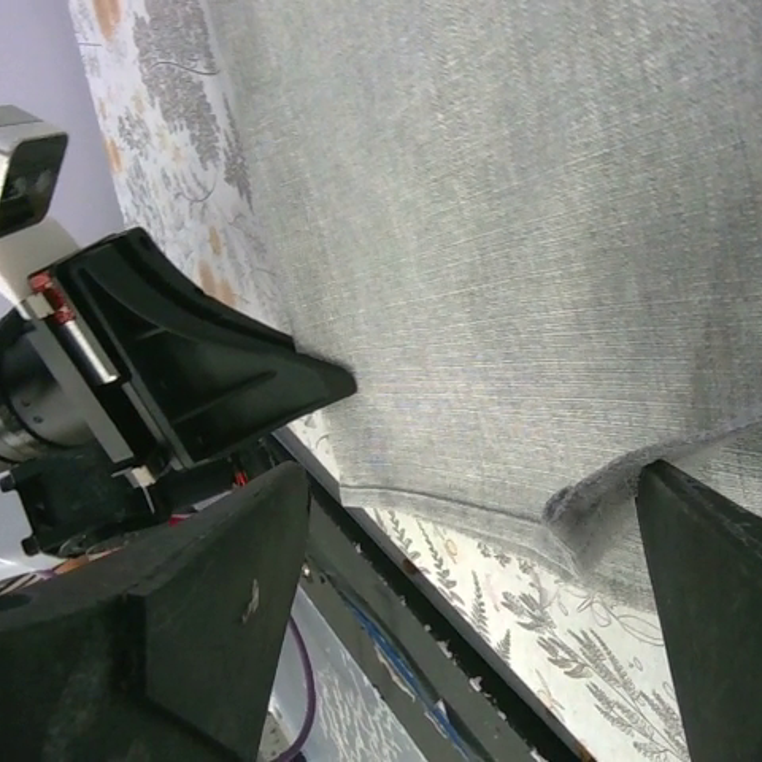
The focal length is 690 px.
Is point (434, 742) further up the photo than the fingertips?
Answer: no
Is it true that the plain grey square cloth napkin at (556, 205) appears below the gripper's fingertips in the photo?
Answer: no
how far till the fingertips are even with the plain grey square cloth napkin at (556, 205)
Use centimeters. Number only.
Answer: 7
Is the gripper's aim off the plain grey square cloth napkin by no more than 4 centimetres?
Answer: yes
